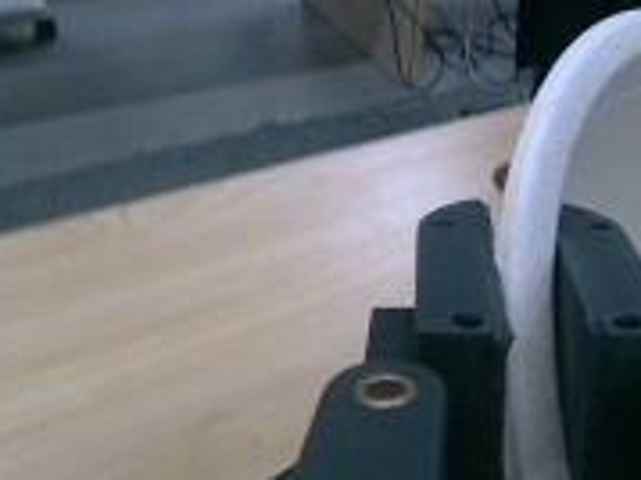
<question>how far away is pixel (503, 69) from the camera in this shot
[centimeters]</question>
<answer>190.7 centimeters</answer>
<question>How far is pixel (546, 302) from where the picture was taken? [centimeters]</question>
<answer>8.9 centimeters</answer>
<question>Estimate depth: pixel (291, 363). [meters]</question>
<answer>0.374 meters</answer>
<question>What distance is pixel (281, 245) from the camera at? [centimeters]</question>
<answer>44.2 centimeters</answer>
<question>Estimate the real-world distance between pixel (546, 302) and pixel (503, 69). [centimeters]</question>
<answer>192.0 centimeters</answer>
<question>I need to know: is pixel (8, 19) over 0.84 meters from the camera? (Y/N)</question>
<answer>Y</answer>
